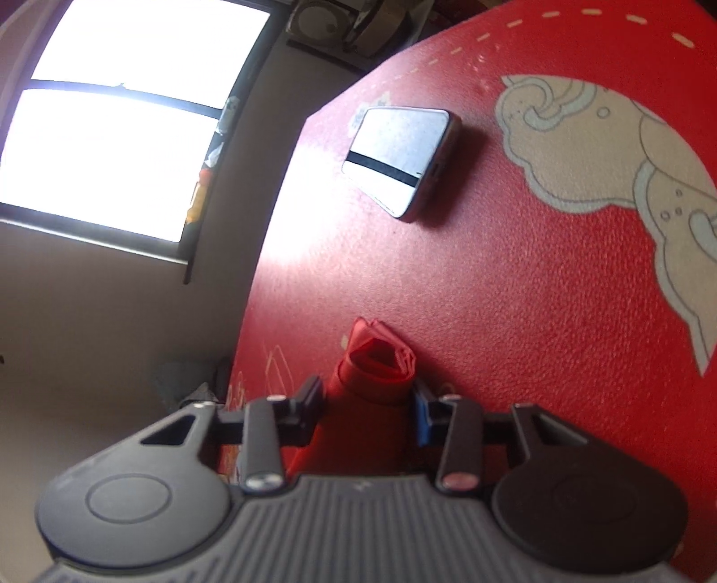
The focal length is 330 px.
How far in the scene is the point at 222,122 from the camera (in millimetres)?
1263

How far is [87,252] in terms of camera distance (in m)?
1.20

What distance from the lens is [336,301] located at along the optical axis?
295mm

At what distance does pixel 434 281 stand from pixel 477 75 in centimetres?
15.1

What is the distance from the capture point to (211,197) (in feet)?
4.43

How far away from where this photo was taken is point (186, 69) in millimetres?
1186

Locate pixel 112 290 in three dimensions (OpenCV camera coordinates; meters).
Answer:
(-1.208, -0.081, 1.298)

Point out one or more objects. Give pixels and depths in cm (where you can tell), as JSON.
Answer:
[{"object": "phone", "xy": [399, 157], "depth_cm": 21.9}, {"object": "bag", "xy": [381, 359]}]

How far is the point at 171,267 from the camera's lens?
4.524 feet

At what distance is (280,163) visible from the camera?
140.8cm

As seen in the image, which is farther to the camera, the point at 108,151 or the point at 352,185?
the point at 108,151

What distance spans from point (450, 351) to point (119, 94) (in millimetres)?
1893

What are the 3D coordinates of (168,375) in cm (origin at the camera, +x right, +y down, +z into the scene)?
(-91.3, 32.1, 137.6)

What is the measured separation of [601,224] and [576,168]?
0.097 feet

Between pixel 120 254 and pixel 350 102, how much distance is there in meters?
1.42

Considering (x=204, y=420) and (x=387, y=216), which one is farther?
(x=387, y=216)

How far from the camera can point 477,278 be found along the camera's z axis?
0.16 metres

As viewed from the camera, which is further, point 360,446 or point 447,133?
point 447,133
